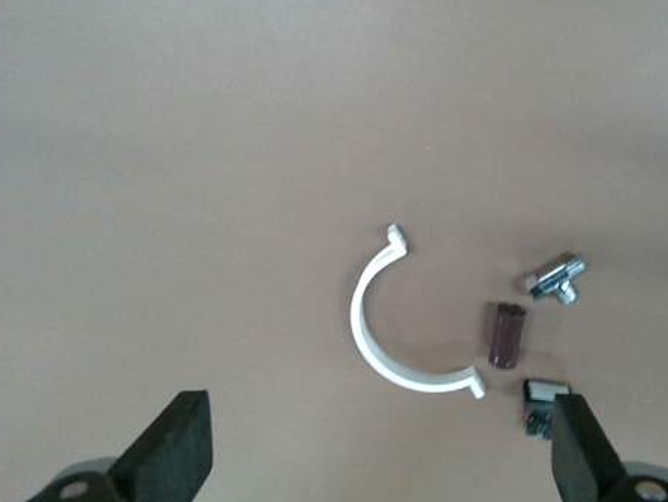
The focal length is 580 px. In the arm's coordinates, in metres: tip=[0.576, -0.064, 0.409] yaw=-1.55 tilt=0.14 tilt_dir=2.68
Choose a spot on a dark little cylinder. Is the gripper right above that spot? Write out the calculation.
Dark little cylinder: at (508, 328)
Going straight down, the gripper lands at: (435, 180)
Offset right in the picture ≈ 0.071 m
Offset up in the picture ≈ -0.147 m
Picture right, in the arm's axes = (cos(yaw), sin(yaw)) = (cos(-1.55), sin(-1.55)) = (0.021, -1.000)
Picture up, in the arm's axes = (-sin(yaw), cos(yaw)) = (1.000, 0.021)
Move = offset right * picture right + offset up * picture up = 0.071 * (0.021, -1.000) + (-0.147) * (1.000, 0.021) = (-0.146, -0.074) m
Target = tip + move = (0.576, -0.064) + (-0.146, -0.074) = (0.430, -0.138) m
Distance to move = sqrt((-0.146)^2 + (-0.074)^2) = 0.164 m
Lined up (within 0.02 m)? 0.164 >= 0.02, so no
